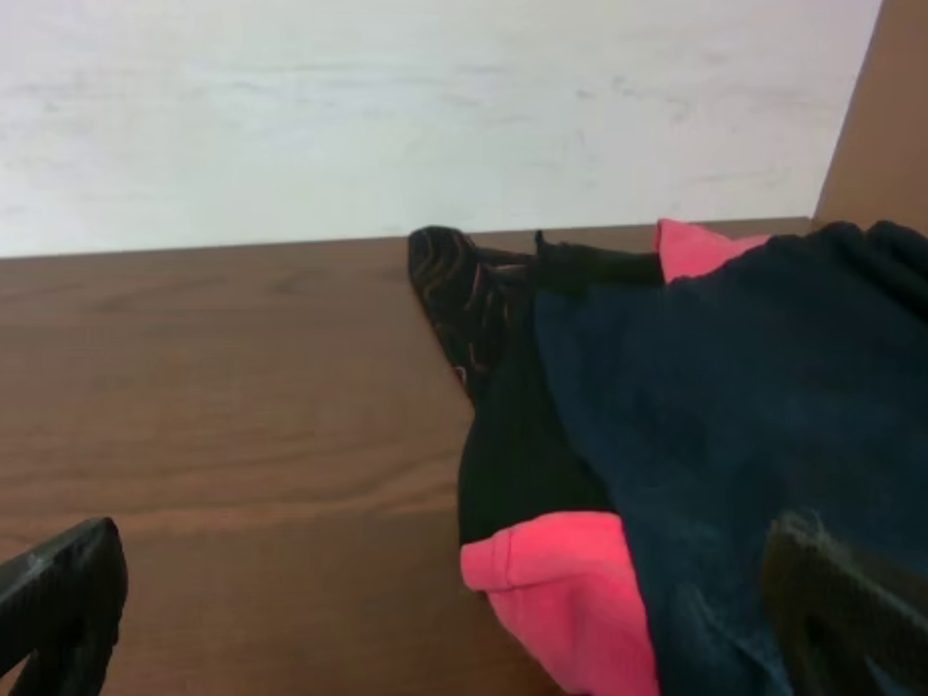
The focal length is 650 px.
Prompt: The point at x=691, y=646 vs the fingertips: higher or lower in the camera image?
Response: lower

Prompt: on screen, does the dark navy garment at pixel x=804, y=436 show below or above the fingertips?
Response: above

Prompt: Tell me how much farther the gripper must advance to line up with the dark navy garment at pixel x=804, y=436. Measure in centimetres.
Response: 21.3

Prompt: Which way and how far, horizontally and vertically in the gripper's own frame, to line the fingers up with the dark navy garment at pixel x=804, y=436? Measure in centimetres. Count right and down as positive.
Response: [19.0, 11.8]

